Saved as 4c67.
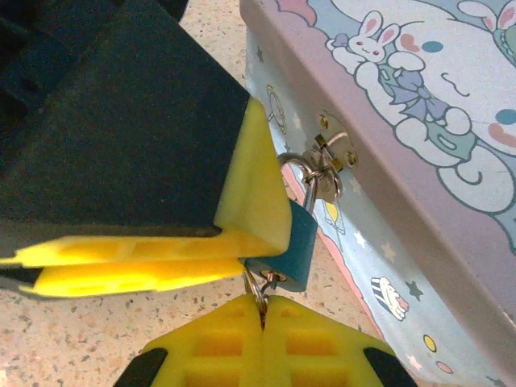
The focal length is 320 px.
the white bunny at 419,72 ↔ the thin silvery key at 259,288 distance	83 millimeters.
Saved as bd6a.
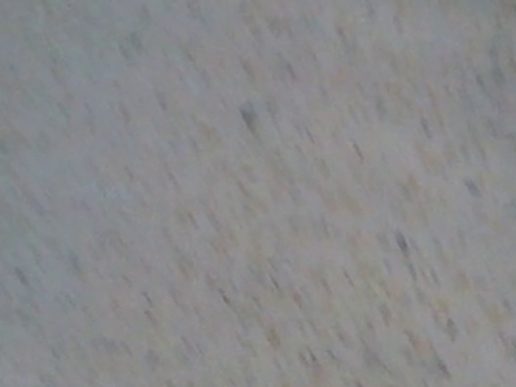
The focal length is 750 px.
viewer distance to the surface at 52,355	285 millimeters.
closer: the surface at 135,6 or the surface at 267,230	The surface at 267,230.
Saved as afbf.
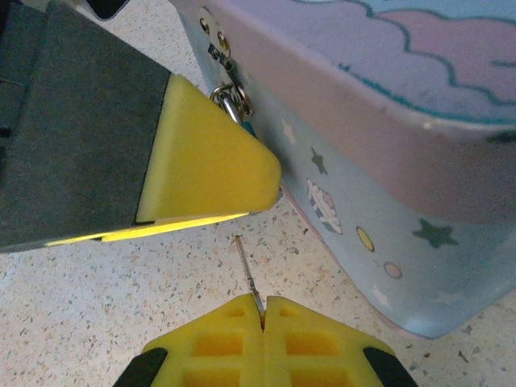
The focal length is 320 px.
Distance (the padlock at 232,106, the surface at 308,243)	84 millimeters.
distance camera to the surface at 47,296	233 millimeters.
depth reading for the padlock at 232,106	113 millimeters.
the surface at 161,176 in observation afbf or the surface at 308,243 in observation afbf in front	The surface at 161,176 in observation afbf.
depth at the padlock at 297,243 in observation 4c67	91 millimeters.
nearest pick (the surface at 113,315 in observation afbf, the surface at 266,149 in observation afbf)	The surface at 266,149 in observation afbf.
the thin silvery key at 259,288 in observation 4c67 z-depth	92 millimeters.
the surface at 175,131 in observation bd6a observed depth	281 millimeters.
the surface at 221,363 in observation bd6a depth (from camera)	253 millimeters.
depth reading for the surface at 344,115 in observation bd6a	252 millimeters.
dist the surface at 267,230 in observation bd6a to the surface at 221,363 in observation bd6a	47 millimeters.
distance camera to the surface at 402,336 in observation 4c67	117 millimeters.
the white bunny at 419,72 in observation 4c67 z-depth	99 millimeters.
